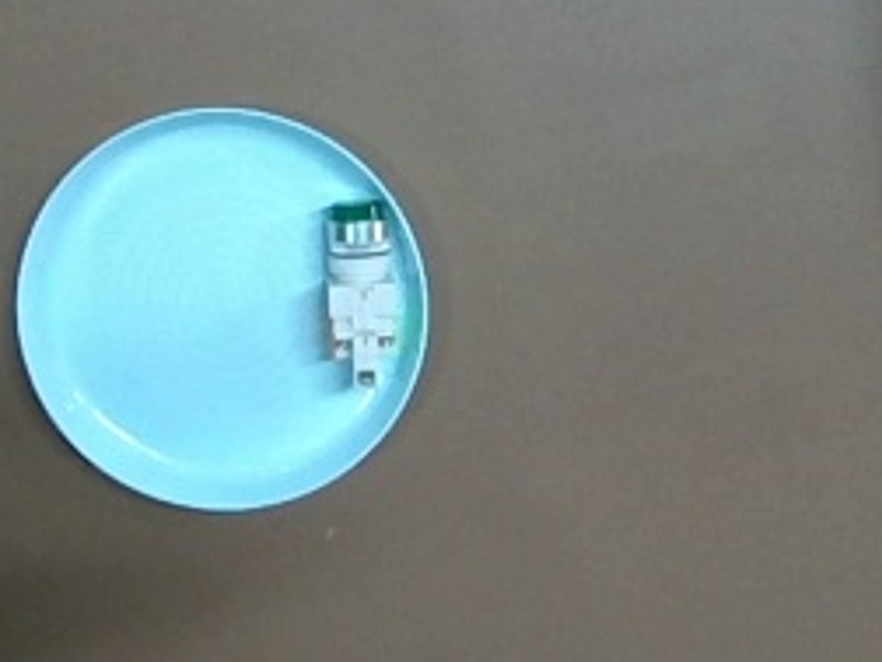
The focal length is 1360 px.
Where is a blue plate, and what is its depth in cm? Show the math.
Pixel: (169, 271)
Endpoints: (222, 110), (222, 509)
Apparent size = 509 − 110 = 399 px
True size ≈ 18.4 cm
Distance from the camera = focal length × true size / apparent size = 1360 × 18.4 / 399 = 62.7 cm
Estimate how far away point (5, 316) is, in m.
0.625
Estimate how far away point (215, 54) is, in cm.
60.8
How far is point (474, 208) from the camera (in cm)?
62.0
